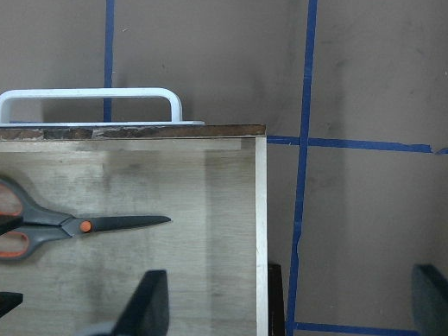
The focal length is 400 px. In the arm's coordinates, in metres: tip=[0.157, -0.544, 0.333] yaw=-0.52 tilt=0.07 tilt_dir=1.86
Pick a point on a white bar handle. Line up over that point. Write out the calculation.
White bar handle: at (3, 106)
Spot straight below the gripper: (281, 163)
Error right in the picture ≈ -0.254 m
Error up in the picture ≈ 0.073 m
Picture right, in the arm's axes = (cos(yaw), sin(yaw)) = (cos(-0.52), sin(-0.52)) = (0.868, -0.497)
Picture up, in the arm's axes = (-sin(yaw), cos(yaw)) = (0.497, 0.868)
Move = error right * picture right + error up * picture up = -0.254 * (0.868, -0.497) + 0.073 * (0.497, 0.868) = (-0.184, 0.190) m
Target = tip + move = (0.157, -0.544) + (-0.184, 0.190) = (-0.027, -0.354) m
Distance to move = sqrt((-0.184)^2 + 0.190^2) = 0.264 m
Lined up to begin with (within 0.02 m)? 0.264 >= 0.02, so no
